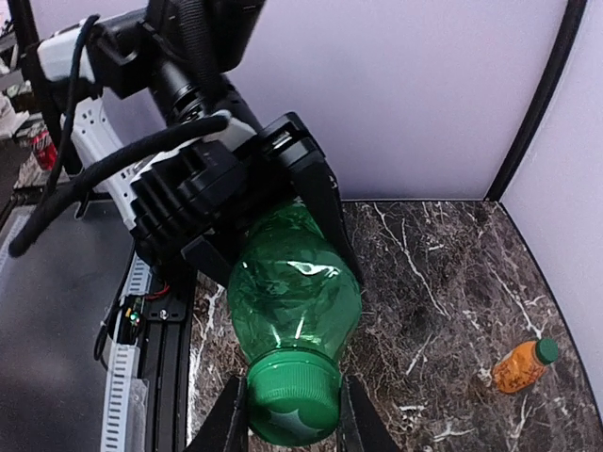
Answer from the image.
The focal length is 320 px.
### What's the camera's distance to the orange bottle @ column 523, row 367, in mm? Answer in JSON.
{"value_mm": 352}

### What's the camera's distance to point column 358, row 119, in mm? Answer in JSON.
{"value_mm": 576}

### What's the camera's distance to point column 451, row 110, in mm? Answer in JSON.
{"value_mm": 570}

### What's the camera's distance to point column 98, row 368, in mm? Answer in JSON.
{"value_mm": 400}

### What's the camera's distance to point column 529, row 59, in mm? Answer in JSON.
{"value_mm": 477}

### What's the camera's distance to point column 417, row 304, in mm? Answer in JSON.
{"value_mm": 512}

